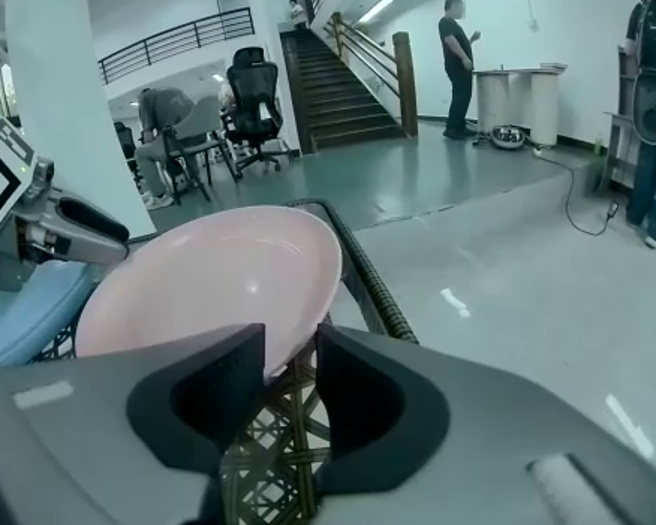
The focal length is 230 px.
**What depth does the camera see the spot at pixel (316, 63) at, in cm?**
321.3 centimeters.

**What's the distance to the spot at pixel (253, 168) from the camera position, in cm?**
Maybe 218.2 centimeters.

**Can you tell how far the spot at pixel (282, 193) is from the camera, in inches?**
I'd say 57.8 inches.

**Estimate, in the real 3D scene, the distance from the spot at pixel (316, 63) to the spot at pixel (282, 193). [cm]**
roughly 361.5 centimeters

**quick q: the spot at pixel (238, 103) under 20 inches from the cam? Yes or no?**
no

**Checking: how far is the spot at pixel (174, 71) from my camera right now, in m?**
3.827 meters or so.

